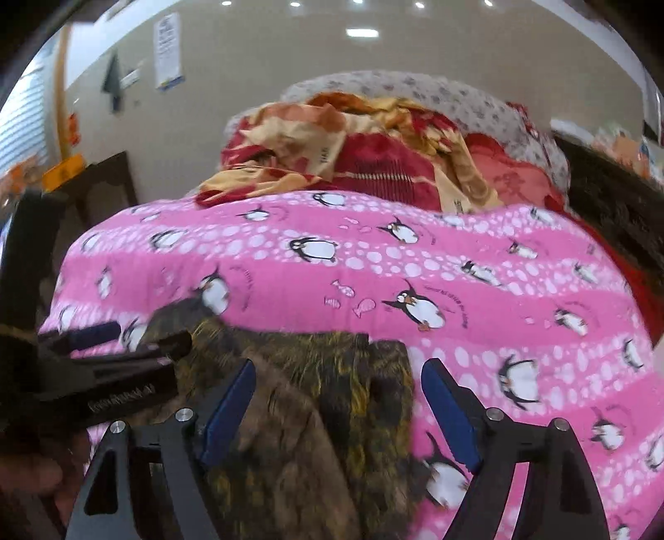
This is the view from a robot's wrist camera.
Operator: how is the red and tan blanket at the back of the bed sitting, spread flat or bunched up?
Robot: it's bunched up in a loose heap.
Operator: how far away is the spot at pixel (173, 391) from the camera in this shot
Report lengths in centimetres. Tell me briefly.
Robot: From the lens, the spot at pixel (173, 391) is about 13.9 cm away.
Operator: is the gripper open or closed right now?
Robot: it's open
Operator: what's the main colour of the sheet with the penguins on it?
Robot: pink
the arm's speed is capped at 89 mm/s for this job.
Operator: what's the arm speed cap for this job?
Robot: 89 mm/s
